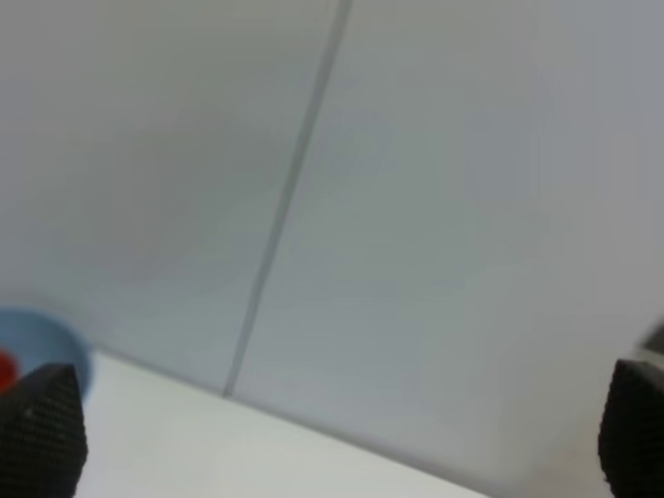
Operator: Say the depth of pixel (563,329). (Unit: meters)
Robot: 0.637 m
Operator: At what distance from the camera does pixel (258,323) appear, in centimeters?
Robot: 71.6 cm
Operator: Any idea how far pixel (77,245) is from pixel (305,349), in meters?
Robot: 0.283 m
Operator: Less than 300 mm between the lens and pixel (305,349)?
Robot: nope
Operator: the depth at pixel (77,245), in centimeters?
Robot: 70.7 cm
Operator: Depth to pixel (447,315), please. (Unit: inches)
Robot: 25.8 in
